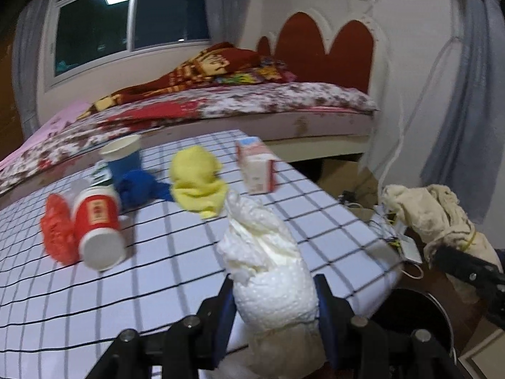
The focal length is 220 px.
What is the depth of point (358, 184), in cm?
103.6
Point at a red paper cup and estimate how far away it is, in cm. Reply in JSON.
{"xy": [97, 206], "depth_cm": 17.9}
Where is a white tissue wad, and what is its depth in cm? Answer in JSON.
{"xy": [273, 285], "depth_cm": 8.8}
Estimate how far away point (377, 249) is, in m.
0.22
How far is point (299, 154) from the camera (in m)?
0.81
